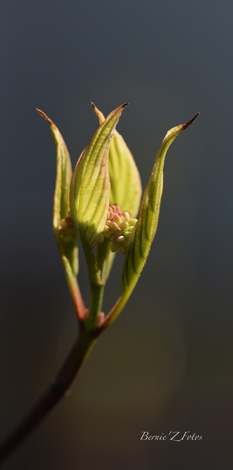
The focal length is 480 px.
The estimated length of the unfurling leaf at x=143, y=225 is 3.8 cm.
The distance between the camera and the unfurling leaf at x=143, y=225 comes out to 7.8 cm.
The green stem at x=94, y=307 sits 8.3 cm from the camera.
